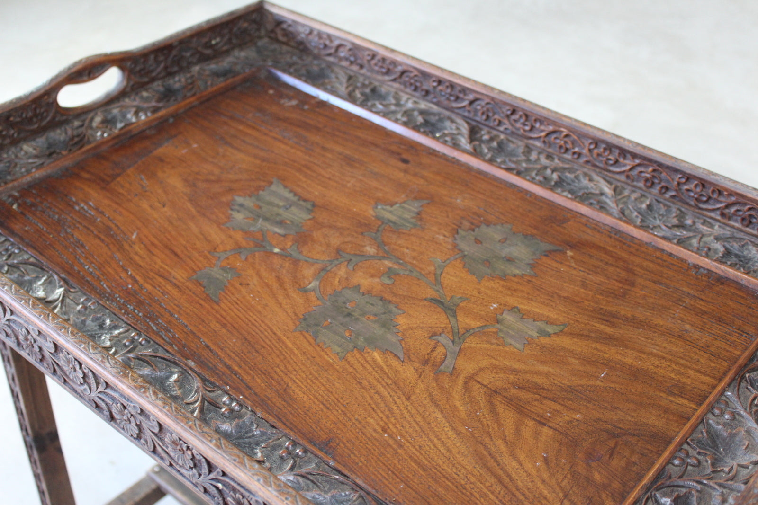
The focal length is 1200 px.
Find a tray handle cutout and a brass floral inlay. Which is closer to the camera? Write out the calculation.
Tray handle cutout: pixel (92, 90), depth ~ 157.5 cm
Brass floral inlay: pixel (367, 309), depth ~ 79.7 cm
Depths: 79.7 < 157.5
Answer: brass floral inlay
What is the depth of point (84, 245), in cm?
83.4
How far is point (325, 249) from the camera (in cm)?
84.4
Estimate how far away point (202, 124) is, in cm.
96.9
